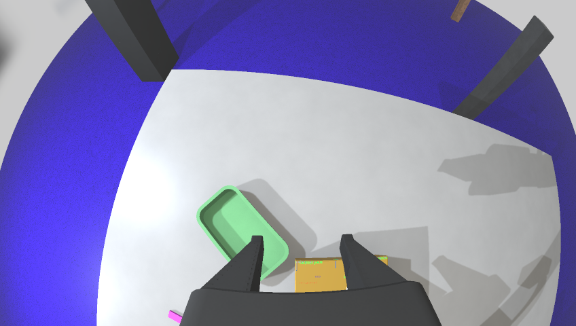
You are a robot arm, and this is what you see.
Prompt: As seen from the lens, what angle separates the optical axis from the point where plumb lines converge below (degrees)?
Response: 21°

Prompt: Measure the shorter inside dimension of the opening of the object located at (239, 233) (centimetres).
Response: 5.4 cm

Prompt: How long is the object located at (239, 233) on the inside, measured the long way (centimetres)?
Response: 10.0 cm

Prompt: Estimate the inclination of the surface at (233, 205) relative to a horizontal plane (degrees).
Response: 0°

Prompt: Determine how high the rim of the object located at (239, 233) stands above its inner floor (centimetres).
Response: 1.2 cm

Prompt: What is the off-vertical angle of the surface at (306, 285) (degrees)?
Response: 90°

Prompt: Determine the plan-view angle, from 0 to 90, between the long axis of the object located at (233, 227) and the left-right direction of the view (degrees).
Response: 47°

